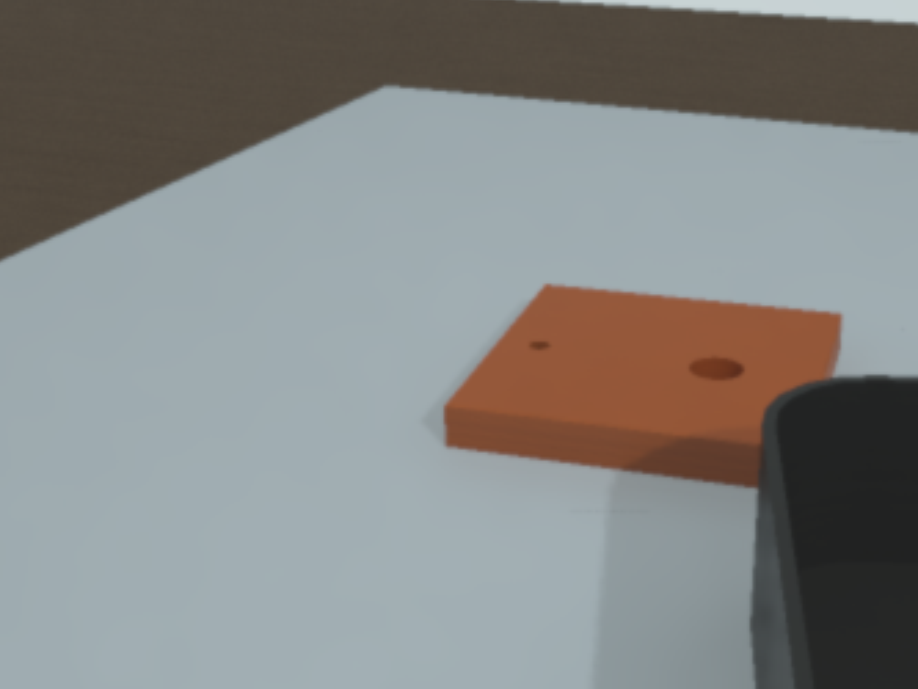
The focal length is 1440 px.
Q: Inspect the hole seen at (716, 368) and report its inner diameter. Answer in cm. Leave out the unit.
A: 1.3
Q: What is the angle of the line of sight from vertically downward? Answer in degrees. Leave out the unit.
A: 67
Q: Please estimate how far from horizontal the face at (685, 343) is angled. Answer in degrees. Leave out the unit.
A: 0
